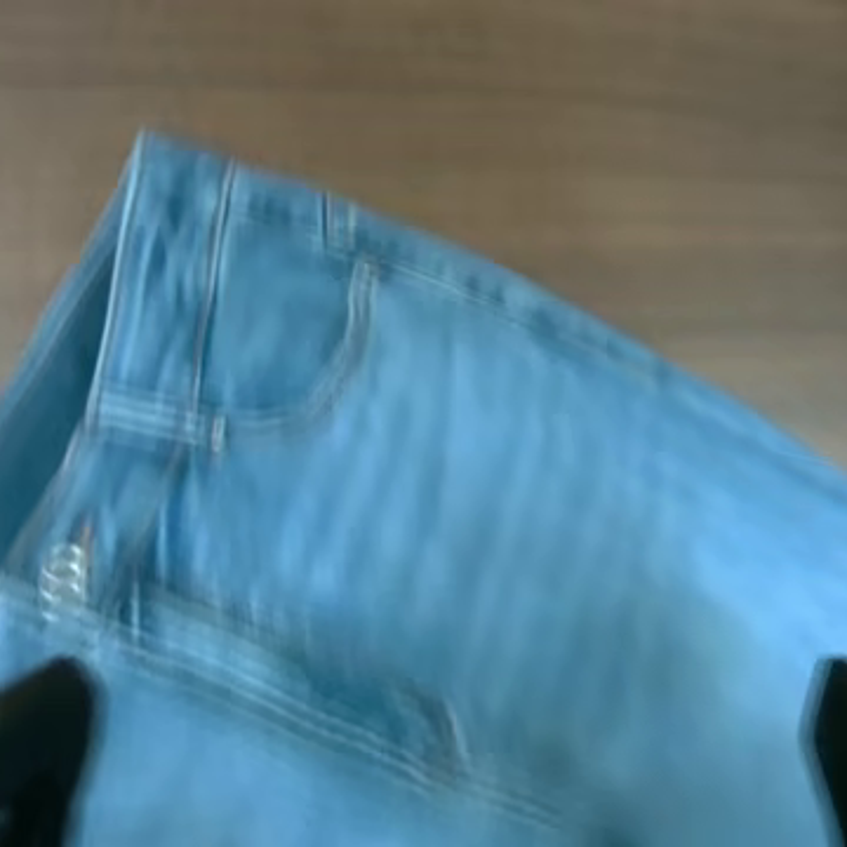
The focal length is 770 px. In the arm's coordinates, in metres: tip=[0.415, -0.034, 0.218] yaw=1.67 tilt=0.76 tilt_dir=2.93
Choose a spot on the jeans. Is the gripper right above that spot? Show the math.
Jeans: pixel (448, 577)
Where the gripper would land: (294, 648)
Offset right in the image ≈ 0.063 m
Offset up in the image ≈ 0.030 m
Image right, in the arm's axes = (cos(yaw), sin(yaw)) = (cos(1.67), sin(1.67)) = (-0.099, 0.995)
Image up, in the arm's axes = (-sin(yaw), cos(yaw)) = (-0.995, -0.099)
Move = offset right × image right + offset up × image up = 0.063 × (-0.099, 0.995) + 0.030 × (-0.995, -0.099) = (-0.036, 0.060) m
Target = tip + move = (0.415, -0.034) + (-0.036, 0.060) = (0.379, 0.026) m
Length of the move = √((-0.036)² + 0.060²) = 0.070 m
Lined up (within 0.02 m)? 0.070 ≥ 0.02, so no
